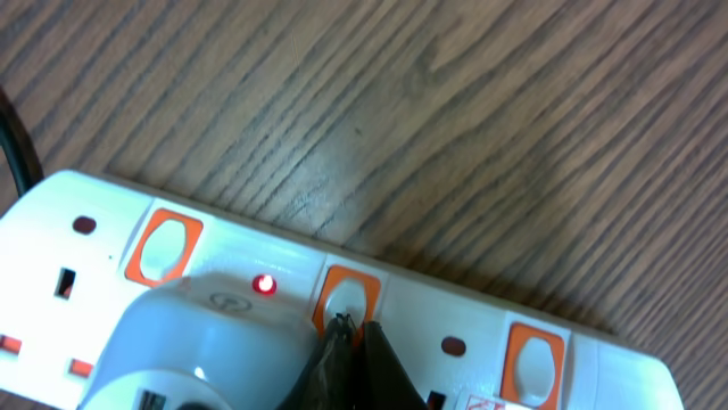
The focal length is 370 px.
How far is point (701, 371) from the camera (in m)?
0.123
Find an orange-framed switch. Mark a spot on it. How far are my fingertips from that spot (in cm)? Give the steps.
Where the fingertips would meet: pixel (359, 339), depth ≈ 9.5 cm
Orange-framed switch: pixel (163, 215), depth ≈ 10.8 cm
Ahead = object depth − fingertip depth = 10.8 − 9.5 = 1.3 cm
Right of the fingertips ≈ -5.8 cm
Down from the fingertips ≈ -3.1 cm
Distance = √(ahead² + right² + down²) = √(1.3² + (-5.8)² + (-3.1)²) = 6.7 cm
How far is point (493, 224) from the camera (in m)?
0.125
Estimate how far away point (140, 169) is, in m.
0.130
